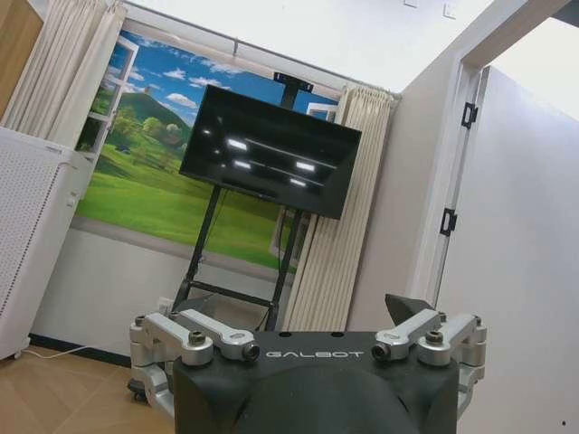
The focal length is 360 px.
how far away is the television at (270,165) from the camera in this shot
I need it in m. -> 2.035
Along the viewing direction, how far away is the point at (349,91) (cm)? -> 231.8
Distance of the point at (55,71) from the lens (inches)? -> 78.7
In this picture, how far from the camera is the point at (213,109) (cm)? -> 203.0
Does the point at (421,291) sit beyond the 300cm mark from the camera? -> No.
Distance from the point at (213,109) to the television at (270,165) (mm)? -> 456
